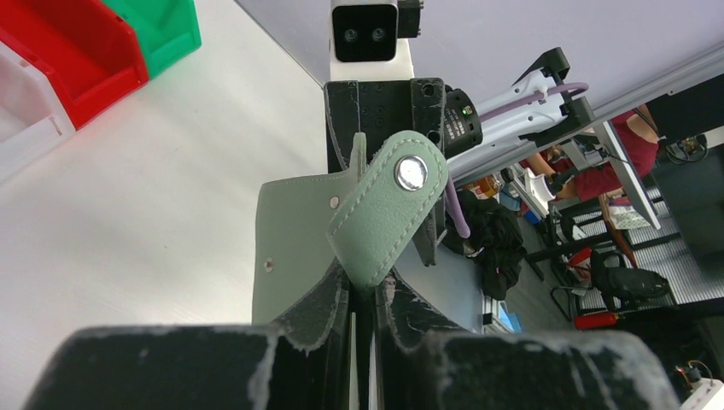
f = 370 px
Relative to the TCP, is the white bin at 36,125 off to the right?
Options: Yes | No
No
How far in the gripper's pointing direction does the white bin at 36,125 lie beyond the fingertips?
Options: 7 cm | 12 cm | 21 cm
21 cm
